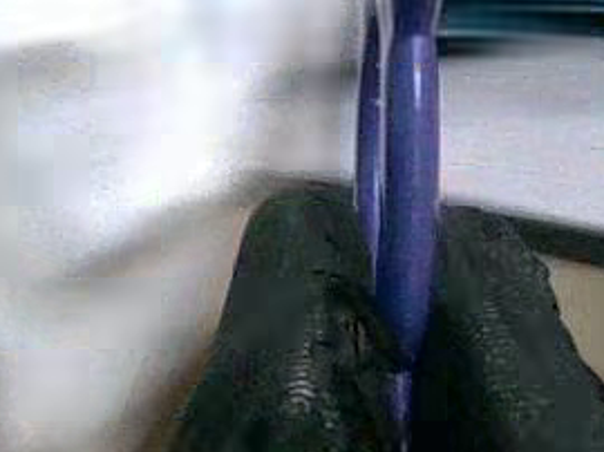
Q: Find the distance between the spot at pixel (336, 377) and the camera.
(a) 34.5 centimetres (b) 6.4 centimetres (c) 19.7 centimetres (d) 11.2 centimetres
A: (b)
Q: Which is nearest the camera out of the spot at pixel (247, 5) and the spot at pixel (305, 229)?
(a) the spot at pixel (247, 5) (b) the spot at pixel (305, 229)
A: (b)
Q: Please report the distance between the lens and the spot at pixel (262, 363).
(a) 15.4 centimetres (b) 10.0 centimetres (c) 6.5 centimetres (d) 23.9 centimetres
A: (c)
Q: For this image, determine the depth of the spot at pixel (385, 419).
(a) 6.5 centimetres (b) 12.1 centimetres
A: (a)
